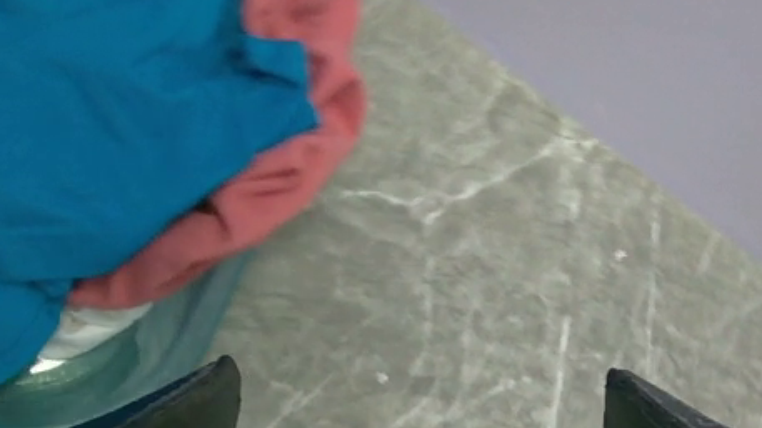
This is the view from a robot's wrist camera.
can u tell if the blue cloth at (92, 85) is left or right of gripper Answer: Left.
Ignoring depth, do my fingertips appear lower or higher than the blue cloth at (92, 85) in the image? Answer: Lower.
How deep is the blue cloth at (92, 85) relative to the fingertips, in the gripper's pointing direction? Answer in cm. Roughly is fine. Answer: About 14cm.
